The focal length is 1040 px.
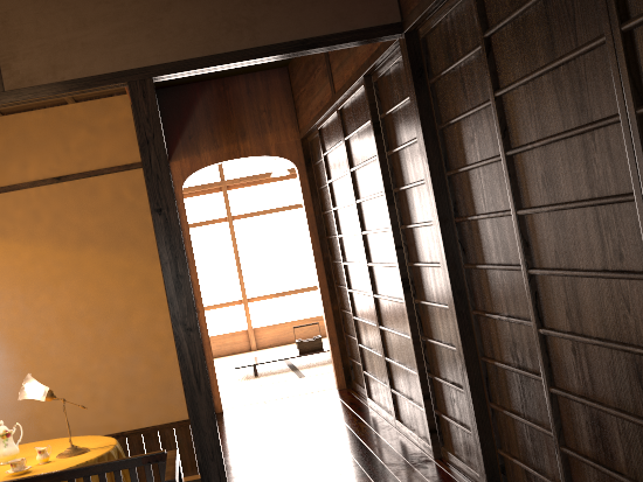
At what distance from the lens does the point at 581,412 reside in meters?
3.18

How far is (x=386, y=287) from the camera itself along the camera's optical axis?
19.4 feet

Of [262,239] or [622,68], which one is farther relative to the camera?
[262,239]

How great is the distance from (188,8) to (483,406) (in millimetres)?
2039

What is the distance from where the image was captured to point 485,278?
4.07m

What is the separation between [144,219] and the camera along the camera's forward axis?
8.01 m

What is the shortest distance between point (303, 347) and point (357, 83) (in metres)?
5.07

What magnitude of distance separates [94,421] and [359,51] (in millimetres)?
4038

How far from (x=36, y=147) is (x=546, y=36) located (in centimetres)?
575

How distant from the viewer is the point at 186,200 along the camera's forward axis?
16.4 m

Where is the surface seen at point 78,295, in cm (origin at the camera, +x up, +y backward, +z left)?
(-43, -794, 189)

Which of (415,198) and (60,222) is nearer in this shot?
(415,198)

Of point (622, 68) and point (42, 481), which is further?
point (42, 481)

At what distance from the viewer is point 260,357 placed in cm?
1041

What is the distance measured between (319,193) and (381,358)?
2025 mm

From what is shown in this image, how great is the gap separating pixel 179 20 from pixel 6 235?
4194mm

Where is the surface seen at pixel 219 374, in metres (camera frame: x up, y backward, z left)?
(-1.37, -10.63, 1.06)

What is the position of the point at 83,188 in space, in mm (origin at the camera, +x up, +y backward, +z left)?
(411, -7957, 1853)

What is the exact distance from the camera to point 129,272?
8.00m

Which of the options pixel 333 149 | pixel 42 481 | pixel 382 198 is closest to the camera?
pixel 42 481

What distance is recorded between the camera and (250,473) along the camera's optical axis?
576cm

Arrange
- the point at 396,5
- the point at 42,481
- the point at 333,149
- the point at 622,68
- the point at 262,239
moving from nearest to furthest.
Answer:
the point at 622,68 < the point at 42,481 < the point at 396,5 < the point at 333,149 < the point at 262,239

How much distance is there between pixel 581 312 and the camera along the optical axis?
3.03 meters
